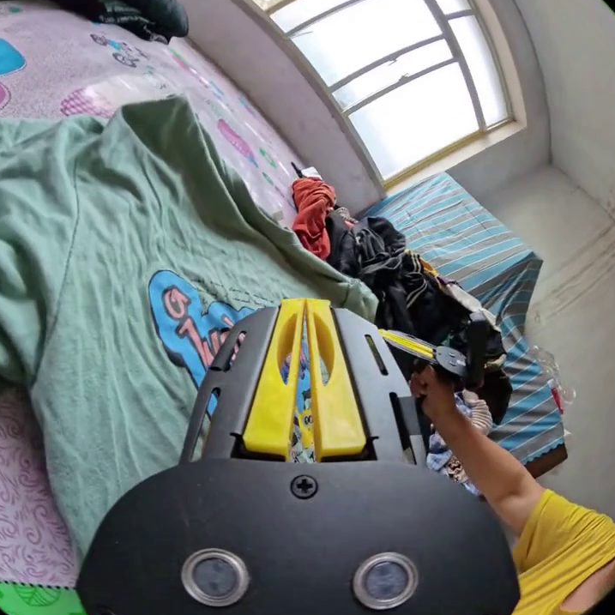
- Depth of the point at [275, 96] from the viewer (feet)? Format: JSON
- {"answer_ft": 5.0}
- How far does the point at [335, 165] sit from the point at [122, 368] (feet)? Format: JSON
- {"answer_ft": 8.1}
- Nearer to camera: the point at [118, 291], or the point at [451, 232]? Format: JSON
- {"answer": "point at [118, 291]"}
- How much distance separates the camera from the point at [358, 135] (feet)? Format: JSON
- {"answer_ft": 6.5}
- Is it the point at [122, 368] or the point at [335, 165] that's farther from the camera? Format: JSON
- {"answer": "point at [335, 165]"}
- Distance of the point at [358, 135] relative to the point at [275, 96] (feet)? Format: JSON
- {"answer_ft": 2.9}
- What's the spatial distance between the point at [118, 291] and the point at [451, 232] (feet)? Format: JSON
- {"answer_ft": 7.0}
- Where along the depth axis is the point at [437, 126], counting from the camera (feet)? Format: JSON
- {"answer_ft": 6.5}
